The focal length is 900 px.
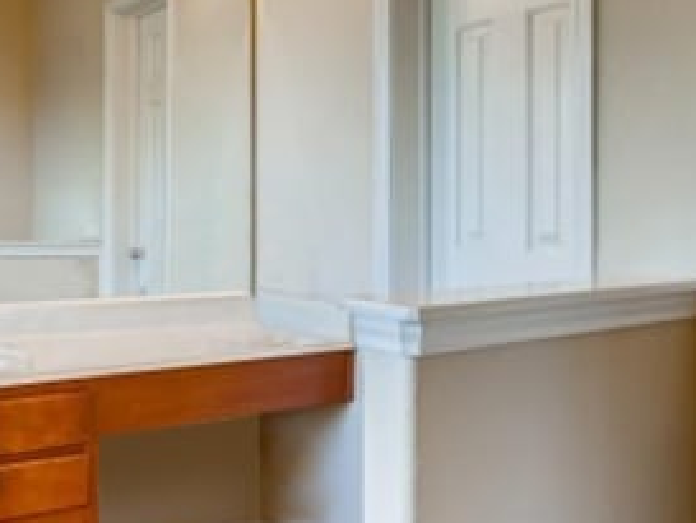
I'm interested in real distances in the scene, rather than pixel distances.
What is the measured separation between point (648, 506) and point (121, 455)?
1.66 metres

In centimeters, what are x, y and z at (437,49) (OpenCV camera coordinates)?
(25, -59, 248)

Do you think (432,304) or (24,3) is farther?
(24,3)

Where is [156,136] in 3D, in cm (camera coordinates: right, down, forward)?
(-61, -40, 283)

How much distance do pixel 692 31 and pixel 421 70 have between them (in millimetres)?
887

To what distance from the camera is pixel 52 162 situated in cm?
262

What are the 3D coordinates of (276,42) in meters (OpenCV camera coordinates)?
(-0.24, -0.72, 2.90)

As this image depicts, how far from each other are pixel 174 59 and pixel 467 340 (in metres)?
1.80

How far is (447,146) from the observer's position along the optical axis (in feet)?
8.14

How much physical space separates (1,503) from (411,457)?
1.15m

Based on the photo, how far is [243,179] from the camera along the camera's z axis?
2.99 meters

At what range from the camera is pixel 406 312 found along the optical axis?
51.1 inches

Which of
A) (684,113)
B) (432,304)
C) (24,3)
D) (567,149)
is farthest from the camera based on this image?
(24,3)

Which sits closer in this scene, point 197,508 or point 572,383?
point 572,383

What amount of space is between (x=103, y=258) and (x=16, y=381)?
0.72m

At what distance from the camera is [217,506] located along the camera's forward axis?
3009 mm

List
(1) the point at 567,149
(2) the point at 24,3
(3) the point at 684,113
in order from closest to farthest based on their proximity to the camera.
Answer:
(3) the point at 684,113 → (1) the point at 567,149 → (2) the point at 24,3

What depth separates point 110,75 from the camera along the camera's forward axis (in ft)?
8.89

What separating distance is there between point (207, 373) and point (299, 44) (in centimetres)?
109

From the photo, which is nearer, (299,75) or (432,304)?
(432,304)

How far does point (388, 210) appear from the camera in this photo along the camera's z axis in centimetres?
248

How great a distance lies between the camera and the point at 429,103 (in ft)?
8.21

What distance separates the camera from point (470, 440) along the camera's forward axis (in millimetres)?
1408
